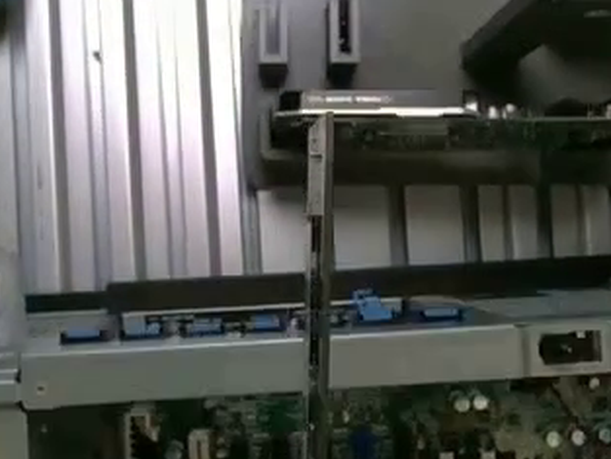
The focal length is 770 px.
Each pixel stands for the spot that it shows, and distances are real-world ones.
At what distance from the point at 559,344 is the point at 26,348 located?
6.74 inches

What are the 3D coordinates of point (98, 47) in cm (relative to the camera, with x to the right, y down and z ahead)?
(-11.2, -9.8, 40.8)

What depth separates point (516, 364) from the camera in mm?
247

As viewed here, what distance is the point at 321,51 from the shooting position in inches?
16.10

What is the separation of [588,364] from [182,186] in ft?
0.76

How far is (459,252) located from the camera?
16.55 inches

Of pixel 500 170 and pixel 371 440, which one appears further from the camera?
pixel 500 170

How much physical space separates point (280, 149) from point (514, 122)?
0.11 meters

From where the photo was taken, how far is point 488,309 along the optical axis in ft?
1.01

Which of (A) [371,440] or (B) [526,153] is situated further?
(B) [526,153]

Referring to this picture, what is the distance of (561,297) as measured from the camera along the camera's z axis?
353 millimetres

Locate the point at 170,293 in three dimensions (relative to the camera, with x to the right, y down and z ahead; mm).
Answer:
(-70, 33, 393)

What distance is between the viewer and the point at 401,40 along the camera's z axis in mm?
413

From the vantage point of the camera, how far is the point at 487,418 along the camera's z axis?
1.308ft

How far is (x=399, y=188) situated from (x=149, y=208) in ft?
0.44

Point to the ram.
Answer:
[321,311]

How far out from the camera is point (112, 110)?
408 mm
